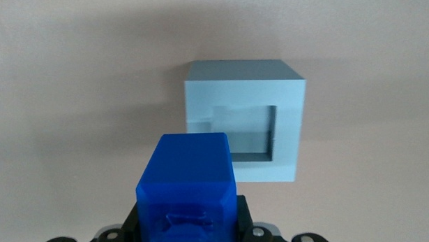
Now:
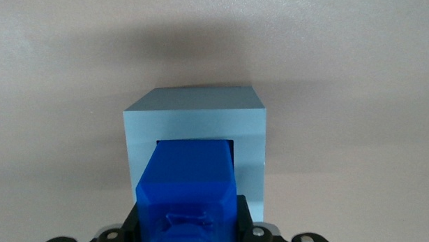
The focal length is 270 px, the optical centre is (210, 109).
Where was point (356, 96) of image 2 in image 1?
[369, 74]
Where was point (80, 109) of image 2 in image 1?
[121, 82]
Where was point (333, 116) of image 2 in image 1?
[347, 91]
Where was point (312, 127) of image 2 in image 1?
[329, 101]
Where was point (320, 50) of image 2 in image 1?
[340, 32]
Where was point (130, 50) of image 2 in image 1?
[171, 29]
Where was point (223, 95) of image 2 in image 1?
[259, 70]
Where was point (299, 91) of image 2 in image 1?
[320, 68]
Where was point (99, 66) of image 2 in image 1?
[141, 42]
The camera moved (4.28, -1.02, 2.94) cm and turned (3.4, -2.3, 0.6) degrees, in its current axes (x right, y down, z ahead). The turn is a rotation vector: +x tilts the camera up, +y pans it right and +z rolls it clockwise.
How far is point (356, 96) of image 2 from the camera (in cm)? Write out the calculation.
Match in image 1: (369, 74)
Lens distortion: small
Without the rotation = (369, 74) rotated by (-3.4, 2.3, -0.6) degrees = (383, 88)
Disparity in x = 383 − 356 = 27 px
Pixels from centre = 383 − 210 = 173 px
Depth = (focal length × move right − pixels from centre × move ahead) / disparity = (270 × 4.28 − 173 × 2.94) / 27 = (1155.6 − 508.62) / 27 = 646.98 / 27 = 24.0 cm
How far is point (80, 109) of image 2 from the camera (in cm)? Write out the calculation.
Match in image 1: (121, 82)
Lens distortion: small
Without the rotation = (121, 82) rotated by (-3.4, 2.3, -0.6) degrees = (133, 99)
Disparity in x = 133 − 80 = 53 px
Pixels from centre = 133 − 210 = -77 px
Depth = (focal length × move right − pixels from centre × move ahead) / disparity = (270 × 4.28 − (-77) × 2.94) / 53 = (1155.6 − (-226.38)) / 53 = 1381.98 / 53 = 26.1 cm
